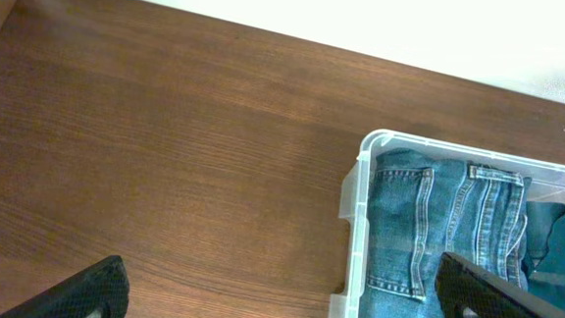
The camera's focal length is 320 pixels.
Tell me the distance from the camera to the jeans at (431, 228). Use centimetres.
Answer:
35.3 centimeters.
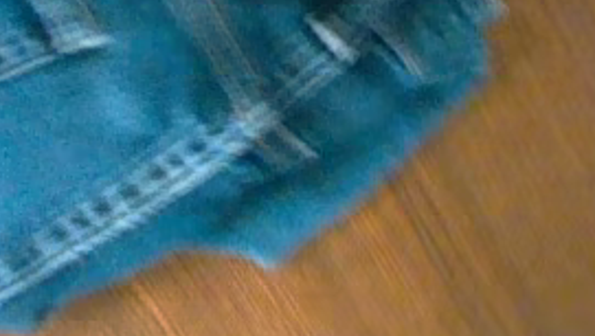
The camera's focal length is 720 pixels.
Tell me the distance from the camera to point (312, 280). Use centimetres.
Answer:
29.7 centimeters.
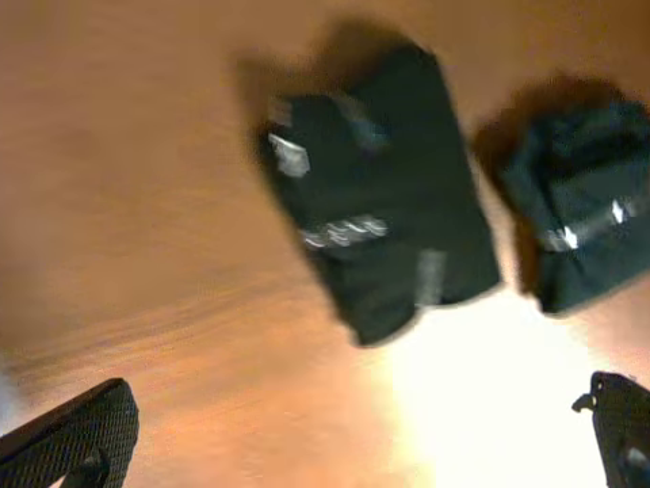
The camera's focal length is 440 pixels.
Tell me the distance from the camera to the larger black folded garment at (383, 231). Use centimetres.
Answer:
29.4 centimeters.
